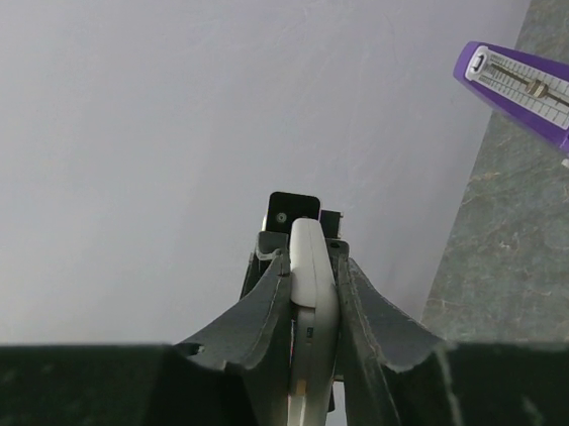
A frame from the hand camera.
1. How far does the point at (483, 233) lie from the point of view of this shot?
From the viewpoint of this photo, the point at (483, 233) is 61.0 centimetres away.
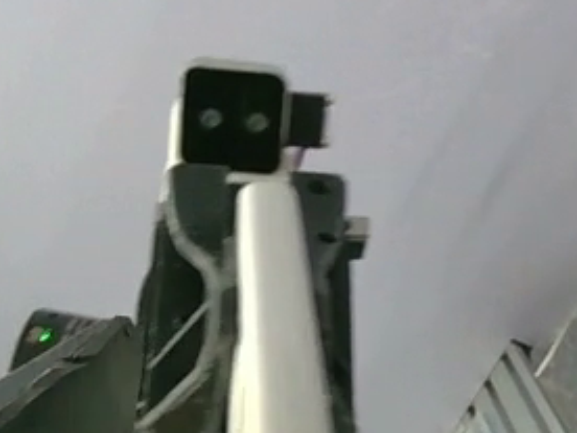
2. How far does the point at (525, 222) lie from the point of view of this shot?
From the viewpoint of this photo, the point at (525, 222) is 75.5 centimetres away.
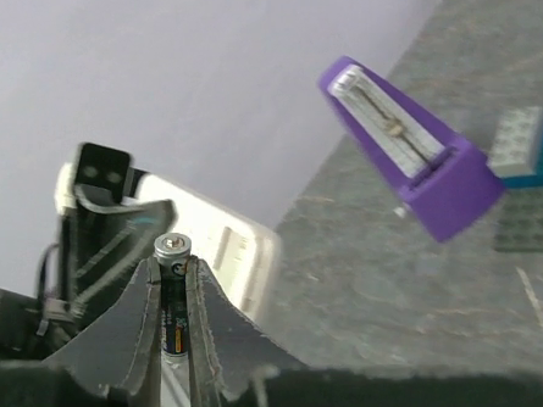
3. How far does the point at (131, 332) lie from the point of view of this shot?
From the viewpoint of this photo, the point at (131, 332) is 8.9 centimetres away.
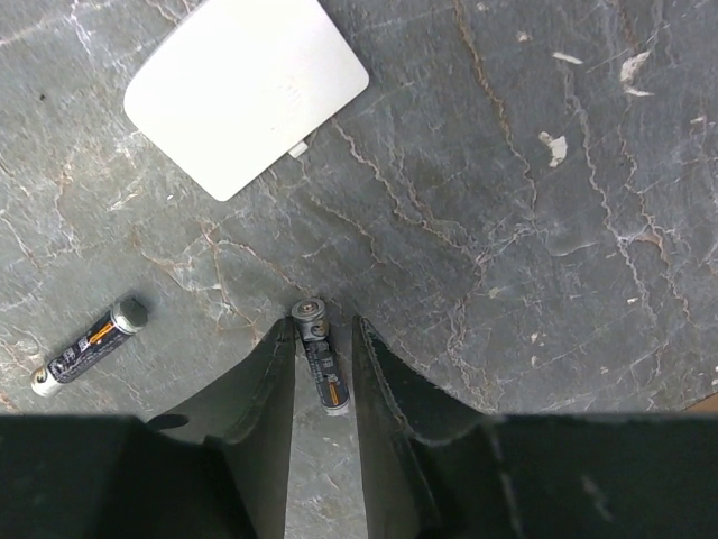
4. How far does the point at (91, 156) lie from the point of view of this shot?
From the viewpoint of this photo, the point at (91, 156) is 11.7 centimetres away.
